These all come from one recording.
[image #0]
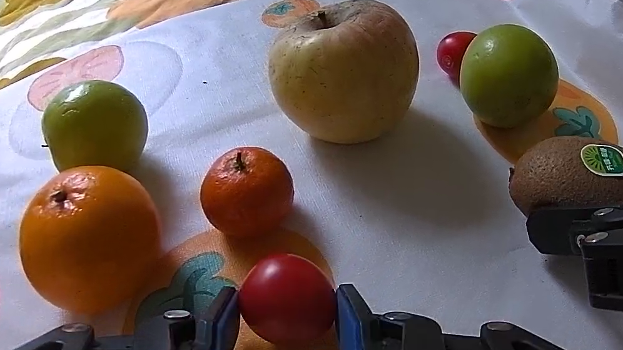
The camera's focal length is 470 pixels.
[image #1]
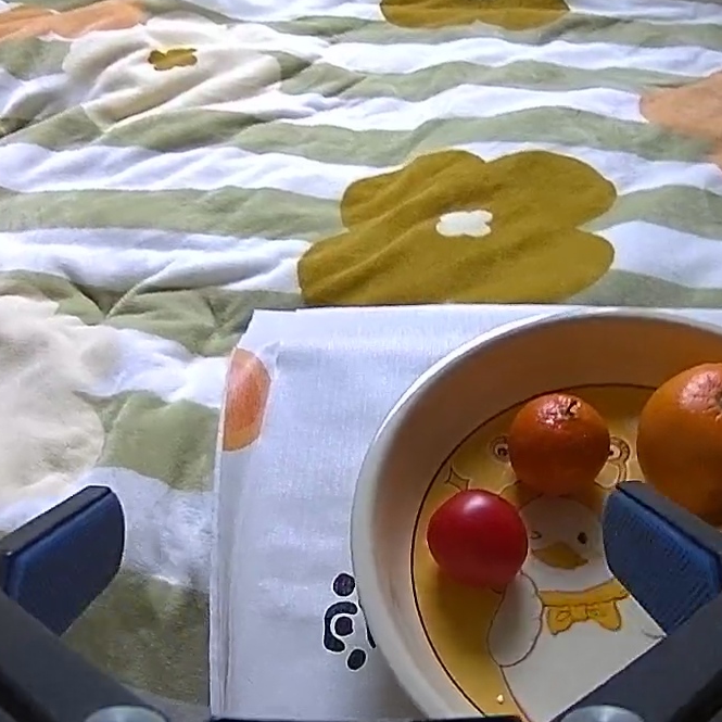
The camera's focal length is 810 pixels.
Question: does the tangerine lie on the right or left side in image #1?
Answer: Right

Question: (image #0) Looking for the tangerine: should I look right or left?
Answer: Left

